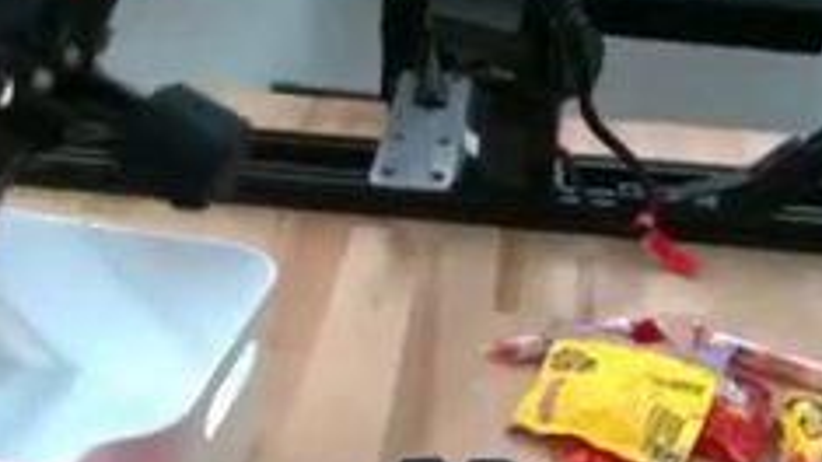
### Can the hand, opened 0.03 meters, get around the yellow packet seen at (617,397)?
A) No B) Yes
A) No

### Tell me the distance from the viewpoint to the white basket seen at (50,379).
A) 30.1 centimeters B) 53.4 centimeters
B) 53.4 centimeters

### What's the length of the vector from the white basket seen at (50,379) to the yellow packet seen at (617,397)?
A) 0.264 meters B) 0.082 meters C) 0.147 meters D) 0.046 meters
A) 0.264 meters

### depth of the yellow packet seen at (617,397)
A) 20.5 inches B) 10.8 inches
A) 20.5 inches

